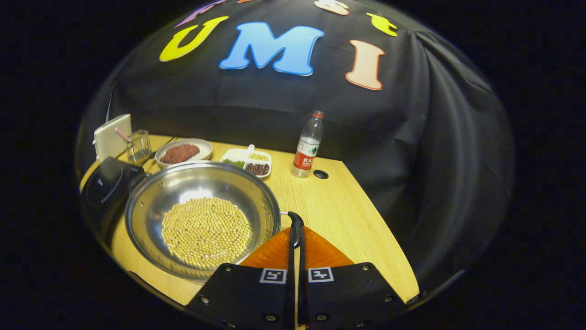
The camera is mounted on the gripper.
Operator: Answer this for the image: the spot at (199, 101) closer to the camera than the spot at (198, 231)? Yes or no?
Robot: No.
Operator: Does the spot at (419, 188) sit beyond the 30 cm mark from the camera? Yes or no?
Robot: Yes.
Operator: What is the depth value of the spot at (270, 180) (centimeters)? Digits only.
Robot: 40.2
Operator: Could you estimate how far the spot at (243, 232) is from the camera (centimeters)? Digits only.
Robot: 20.8
